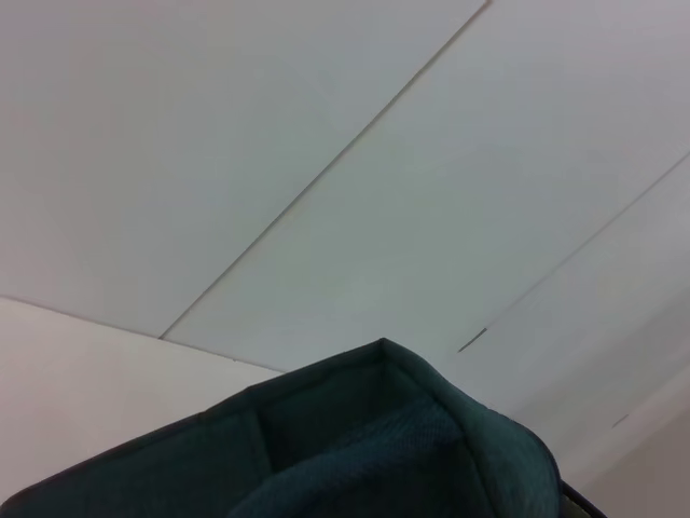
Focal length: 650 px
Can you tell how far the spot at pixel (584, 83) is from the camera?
540 mm
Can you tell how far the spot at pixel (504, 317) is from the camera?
783 mm
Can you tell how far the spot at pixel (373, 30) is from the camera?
412 mm
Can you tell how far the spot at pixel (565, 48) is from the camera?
500 mm
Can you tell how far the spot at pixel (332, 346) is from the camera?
653 mm
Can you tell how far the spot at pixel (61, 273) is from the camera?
436 mm
